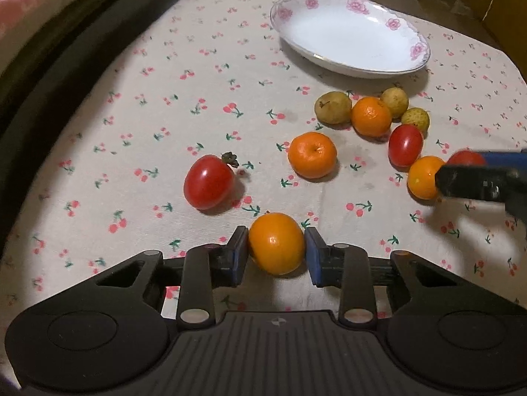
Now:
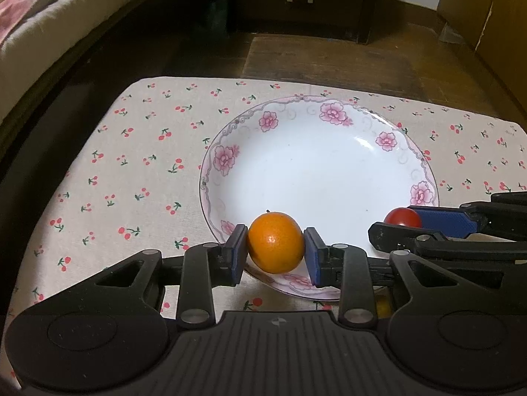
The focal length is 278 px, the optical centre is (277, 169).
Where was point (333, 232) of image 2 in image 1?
[357, 61]
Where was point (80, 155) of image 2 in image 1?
[159, 19]
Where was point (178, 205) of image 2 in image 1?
[246, 40]
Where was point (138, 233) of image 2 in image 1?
[215, 52]
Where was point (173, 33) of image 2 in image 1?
out of view
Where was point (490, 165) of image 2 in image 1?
[474, 64]
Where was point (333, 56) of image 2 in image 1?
out of view
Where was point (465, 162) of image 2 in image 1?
[454, 56]
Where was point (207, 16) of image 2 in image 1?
out of view
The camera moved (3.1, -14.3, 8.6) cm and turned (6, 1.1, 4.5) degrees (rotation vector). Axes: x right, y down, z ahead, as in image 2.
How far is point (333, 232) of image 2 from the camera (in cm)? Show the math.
Match in image 1: (357, 61)
Lens distortion: too large to triangulate
Depth by eye: about 20.5 cm
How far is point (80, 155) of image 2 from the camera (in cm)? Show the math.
Match in image 1: (159, 19)
Lens distortion: too large to triangulate
Depth by eye: about 24.5 cm
